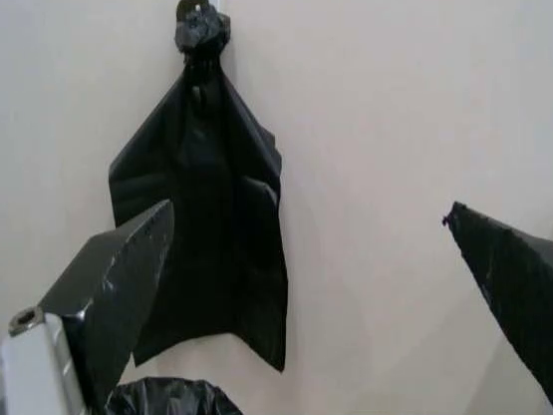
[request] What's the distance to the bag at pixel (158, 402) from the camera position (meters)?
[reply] 0.40
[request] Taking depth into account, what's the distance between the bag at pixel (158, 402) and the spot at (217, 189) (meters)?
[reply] 0.25
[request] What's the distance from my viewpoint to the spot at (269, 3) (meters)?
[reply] 0.48
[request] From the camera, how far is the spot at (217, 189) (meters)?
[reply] 0.53
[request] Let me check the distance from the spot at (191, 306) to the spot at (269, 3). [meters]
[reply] 0.40
